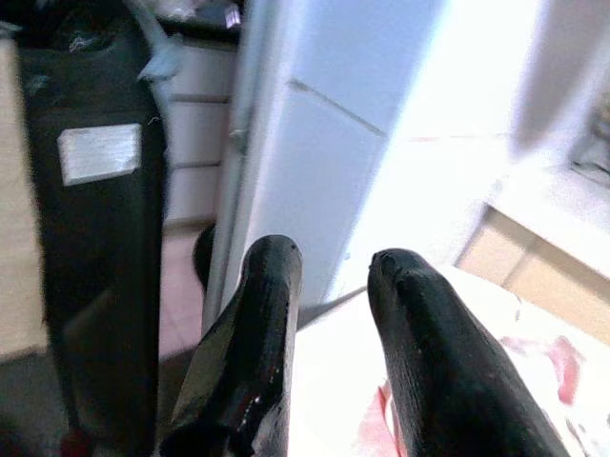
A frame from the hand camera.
Figure out whether point (417,196) or point (518,149) is nearer the camera. point (417,196)
Find the distance between point (224,248) and point (518,149). [millimeters] Digits only. 328
point (343,56) further than 480 mm from cam No.
depth from camera for point (349,428)
[millimeters] Digits only. 246
Please tell me the depth of point (224,248) as seen from the camera. [millimeters] Digits only. 427
At what distance from the camera does point (475,150) appear (millimeters)? Digits only. 327
Camera-to-point (556,129) range (millimeters)? Digits only. 423
